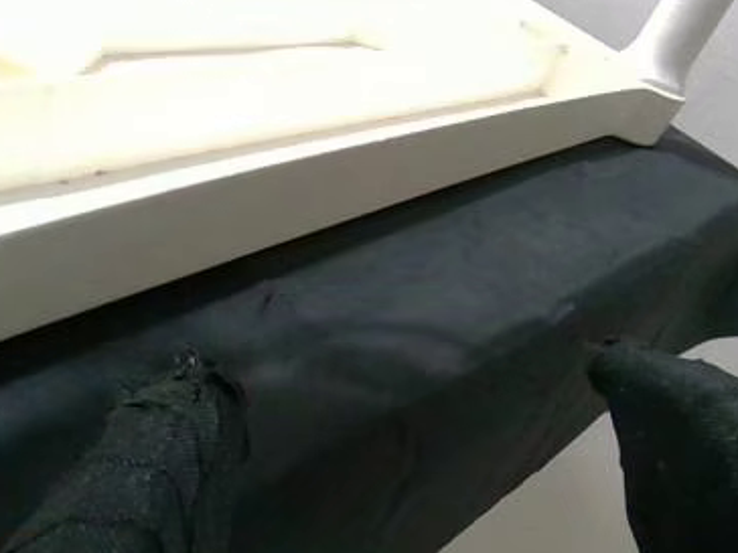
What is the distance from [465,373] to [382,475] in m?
0.043

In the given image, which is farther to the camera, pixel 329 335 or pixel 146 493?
pixel 329 335

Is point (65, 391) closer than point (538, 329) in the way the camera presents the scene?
Yes

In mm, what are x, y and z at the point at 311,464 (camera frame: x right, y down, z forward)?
(-14, 45, 194)

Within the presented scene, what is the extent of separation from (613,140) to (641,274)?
5.37 inches

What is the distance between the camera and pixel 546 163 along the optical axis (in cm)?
40.2

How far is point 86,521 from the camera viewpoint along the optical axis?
6.6 cm

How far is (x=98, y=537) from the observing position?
65mm

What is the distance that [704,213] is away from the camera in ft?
1.429

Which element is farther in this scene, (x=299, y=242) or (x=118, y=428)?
(x=299, y=242)

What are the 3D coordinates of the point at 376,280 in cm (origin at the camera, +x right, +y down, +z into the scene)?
(0.2, 0.1, 26.4)

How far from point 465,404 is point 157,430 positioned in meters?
0.189

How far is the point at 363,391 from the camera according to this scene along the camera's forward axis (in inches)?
8.87

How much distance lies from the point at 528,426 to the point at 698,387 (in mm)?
226

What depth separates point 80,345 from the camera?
186 mm

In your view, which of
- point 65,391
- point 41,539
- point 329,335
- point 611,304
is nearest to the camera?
point 41,539

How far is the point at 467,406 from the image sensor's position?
259mm

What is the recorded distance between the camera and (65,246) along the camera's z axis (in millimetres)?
174

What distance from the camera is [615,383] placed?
0.319ft

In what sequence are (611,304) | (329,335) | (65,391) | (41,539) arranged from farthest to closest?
1. (611,304)
2. (329,335)
3. (65,391)
4. (41,539)

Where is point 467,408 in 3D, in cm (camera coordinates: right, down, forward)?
(3.1, 4.2, 26.0)

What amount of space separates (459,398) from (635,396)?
0.163 metres

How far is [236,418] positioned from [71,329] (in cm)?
10.7
